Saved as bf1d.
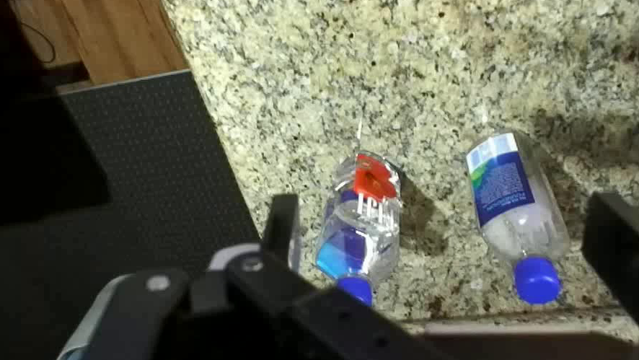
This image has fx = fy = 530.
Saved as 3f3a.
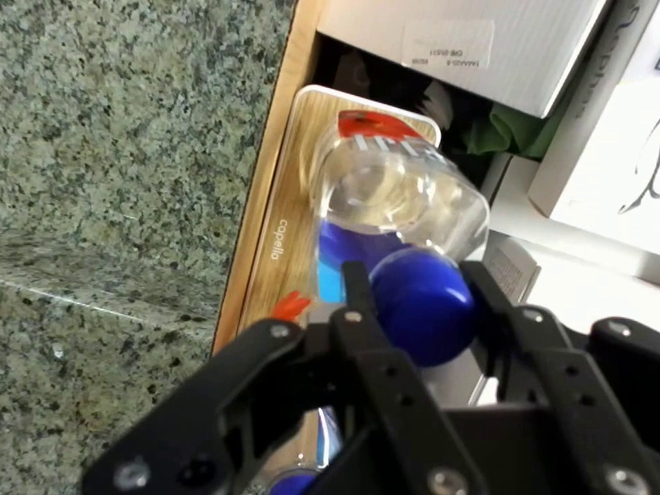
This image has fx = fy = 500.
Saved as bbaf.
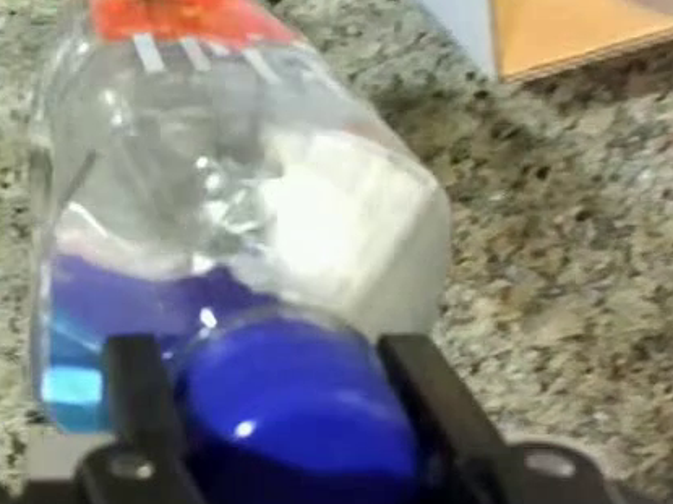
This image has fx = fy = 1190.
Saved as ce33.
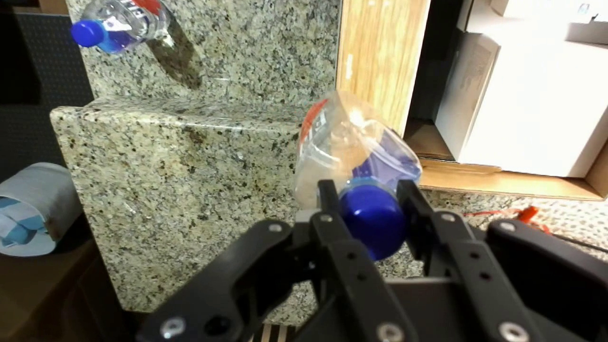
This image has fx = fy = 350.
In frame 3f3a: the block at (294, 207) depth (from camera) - 330mm.
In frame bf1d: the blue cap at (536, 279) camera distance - 372mm.
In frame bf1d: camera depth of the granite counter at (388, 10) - 453mm.
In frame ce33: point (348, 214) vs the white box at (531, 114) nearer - Point (348, 214).
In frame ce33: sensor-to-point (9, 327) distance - 1420mm.
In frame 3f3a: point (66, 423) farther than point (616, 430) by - 369mm.
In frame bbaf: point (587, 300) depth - 713mm.
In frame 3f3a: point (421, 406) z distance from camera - 87mm.
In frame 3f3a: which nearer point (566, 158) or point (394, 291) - Point (394, 291).
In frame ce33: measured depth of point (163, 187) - 613mm.
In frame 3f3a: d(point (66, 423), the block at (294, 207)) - 305mm.
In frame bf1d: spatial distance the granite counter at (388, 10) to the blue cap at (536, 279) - 252mm.
